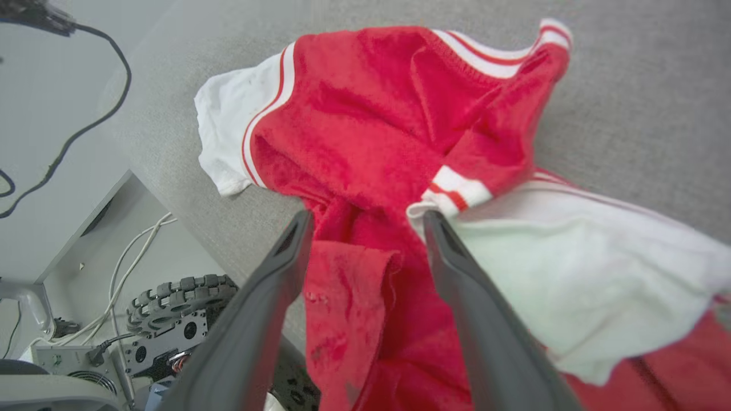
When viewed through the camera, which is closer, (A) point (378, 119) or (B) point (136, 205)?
(A) point (378, 119)

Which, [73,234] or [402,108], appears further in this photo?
[73,234]

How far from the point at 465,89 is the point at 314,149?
9.7 cm

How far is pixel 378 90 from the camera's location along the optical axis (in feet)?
0.587

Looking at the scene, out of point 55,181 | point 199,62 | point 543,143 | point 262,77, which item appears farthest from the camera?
point 55,181

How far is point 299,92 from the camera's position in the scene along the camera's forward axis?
222mm

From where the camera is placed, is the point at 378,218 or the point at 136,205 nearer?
the point at 378,218

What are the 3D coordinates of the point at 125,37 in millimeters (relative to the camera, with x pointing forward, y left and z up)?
(670, 601, 414)

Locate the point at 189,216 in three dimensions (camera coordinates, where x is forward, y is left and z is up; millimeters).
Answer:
(267, 169, -14)

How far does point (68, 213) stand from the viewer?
87.9 centimetres

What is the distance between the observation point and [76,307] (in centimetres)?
82.0

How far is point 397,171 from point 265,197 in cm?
11.9

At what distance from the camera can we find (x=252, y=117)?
22.9 cm

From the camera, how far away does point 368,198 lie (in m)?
0.152

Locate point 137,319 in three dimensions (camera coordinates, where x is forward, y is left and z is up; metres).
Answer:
(0.448, 0.376, -0.196)

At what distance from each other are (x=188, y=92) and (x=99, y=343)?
32.46 inches

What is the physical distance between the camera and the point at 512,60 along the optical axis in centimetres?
15.2

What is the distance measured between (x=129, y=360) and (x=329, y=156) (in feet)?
1.845

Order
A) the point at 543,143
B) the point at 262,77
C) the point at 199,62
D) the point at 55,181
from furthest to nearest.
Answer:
1. the point at 55,181
2. the point at 199,62
3. the point at 262,77
4. the point at 543,143

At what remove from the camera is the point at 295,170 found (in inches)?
7.51

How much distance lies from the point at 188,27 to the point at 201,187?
0.272 metres

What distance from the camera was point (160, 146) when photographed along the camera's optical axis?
30.7 cm

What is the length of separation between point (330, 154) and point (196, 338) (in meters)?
0.425
